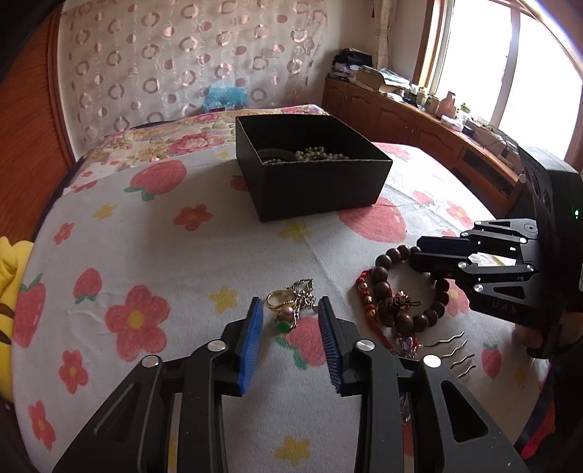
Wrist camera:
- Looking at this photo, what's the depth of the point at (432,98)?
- It's roughly 1.159m from the lens.
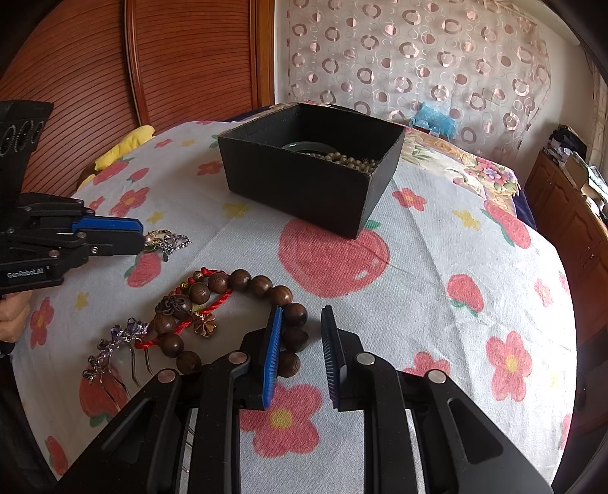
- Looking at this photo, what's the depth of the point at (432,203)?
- It's roughly 0.205m from the lens.
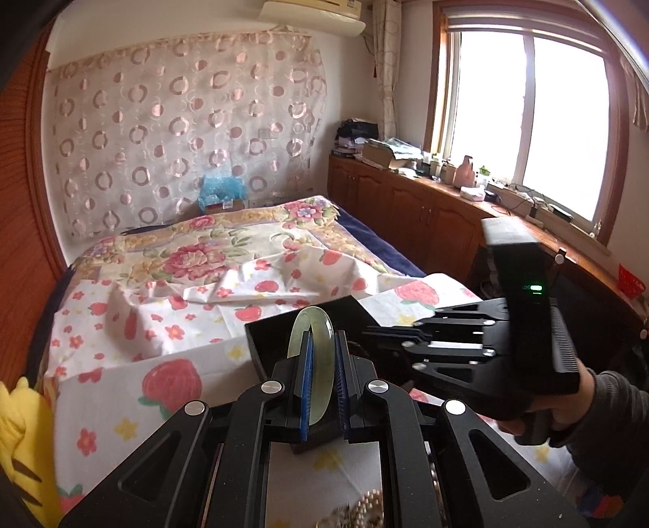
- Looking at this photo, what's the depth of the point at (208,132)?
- It's roughly 1.501m from the lens.
